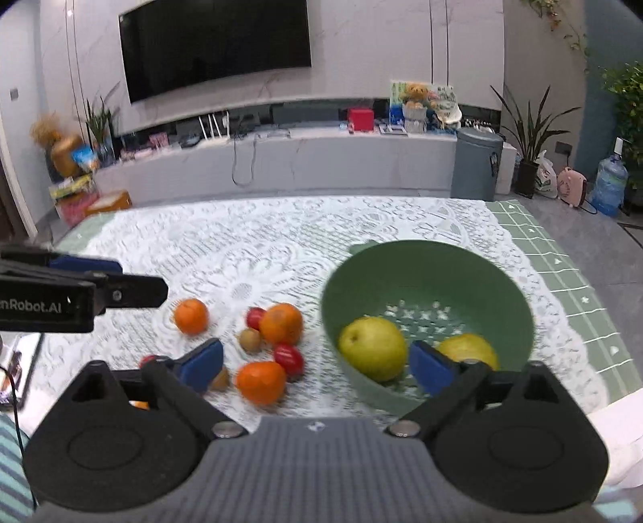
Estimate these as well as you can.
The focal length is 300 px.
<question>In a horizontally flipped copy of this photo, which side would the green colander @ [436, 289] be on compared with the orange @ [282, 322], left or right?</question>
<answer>left</answer>
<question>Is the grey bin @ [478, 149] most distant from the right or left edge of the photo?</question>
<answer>left</answer>
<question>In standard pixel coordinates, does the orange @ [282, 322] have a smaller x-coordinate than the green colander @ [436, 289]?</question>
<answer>yes</answer>
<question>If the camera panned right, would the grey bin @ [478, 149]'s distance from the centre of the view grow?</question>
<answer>no</answer>
